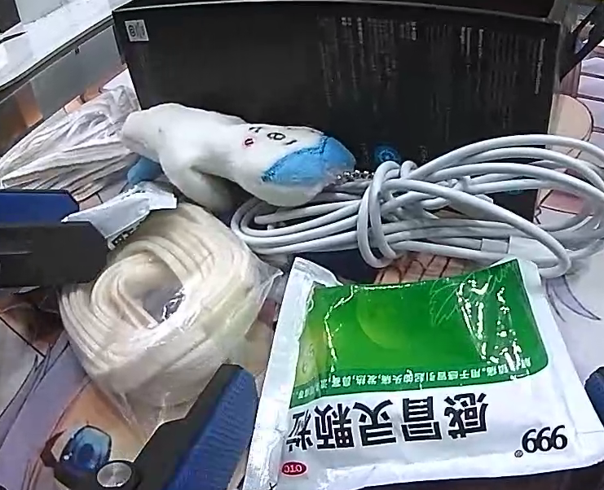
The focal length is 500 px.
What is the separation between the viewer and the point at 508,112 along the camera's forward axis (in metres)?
0.131

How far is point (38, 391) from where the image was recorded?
146mm

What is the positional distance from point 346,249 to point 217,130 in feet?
0.199

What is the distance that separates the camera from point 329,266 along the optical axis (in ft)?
0.521

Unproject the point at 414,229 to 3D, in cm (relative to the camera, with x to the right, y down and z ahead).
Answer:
(3.2, -0.5, 14.1)

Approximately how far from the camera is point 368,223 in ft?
0.462

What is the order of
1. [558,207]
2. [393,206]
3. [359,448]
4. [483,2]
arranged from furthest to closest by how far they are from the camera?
1. [483,2]
2. [558,207]
3. [393,206]
4. [359,448]

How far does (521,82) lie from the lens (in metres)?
0.123

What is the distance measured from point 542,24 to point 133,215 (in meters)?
0.134

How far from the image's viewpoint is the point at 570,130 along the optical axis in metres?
0.193

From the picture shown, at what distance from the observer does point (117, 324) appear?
13.4 centimetres

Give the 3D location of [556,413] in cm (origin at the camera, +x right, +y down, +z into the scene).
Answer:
(5.0, 3.5, 8.8)

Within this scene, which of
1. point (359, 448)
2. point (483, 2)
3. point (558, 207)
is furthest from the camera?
point (483, 2)

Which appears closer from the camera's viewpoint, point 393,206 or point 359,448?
point 359,448

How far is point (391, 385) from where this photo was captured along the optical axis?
4.22 inches

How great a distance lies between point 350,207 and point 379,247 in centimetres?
1.5

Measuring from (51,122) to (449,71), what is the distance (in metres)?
0.273

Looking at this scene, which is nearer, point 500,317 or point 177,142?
point 500,317

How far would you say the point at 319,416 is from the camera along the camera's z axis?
111 mm

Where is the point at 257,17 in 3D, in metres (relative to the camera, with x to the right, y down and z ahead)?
(-0.018, -0.074, 0.154)

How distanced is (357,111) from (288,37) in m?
0.034

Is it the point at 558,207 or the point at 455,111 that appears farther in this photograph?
the point at 558,207

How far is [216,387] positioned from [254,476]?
25 millimetres
